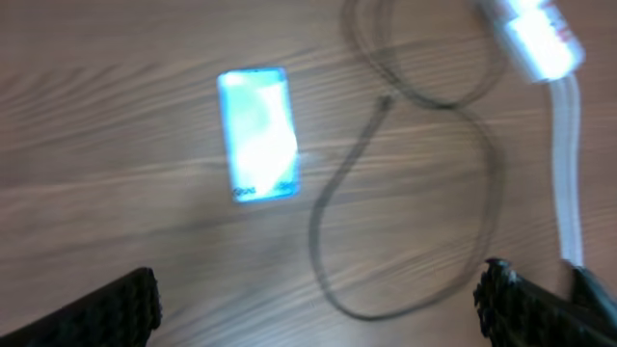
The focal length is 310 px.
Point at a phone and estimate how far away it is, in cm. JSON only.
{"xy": [254, 91], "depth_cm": 37.9}
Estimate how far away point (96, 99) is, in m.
0.352
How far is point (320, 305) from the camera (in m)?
0.394
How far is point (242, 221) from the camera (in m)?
0.379
